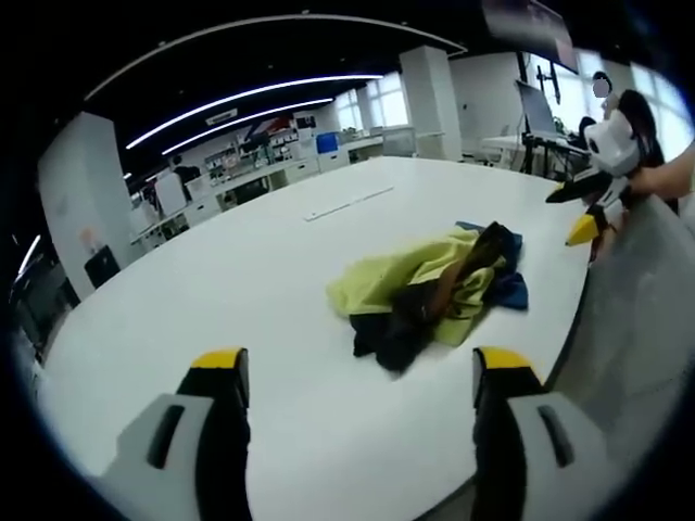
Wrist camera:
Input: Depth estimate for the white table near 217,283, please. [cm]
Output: 39.9 cm
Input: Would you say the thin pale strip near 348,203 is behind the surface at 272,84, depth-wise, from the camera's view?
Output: no
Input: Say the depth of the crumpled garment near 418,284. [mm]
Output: 219 mm
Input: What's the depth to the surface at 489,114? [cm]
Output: 352.0 cm
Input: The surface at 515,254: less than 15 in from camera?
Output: yes
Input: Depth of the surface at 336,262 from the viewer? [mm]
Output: 385 mm
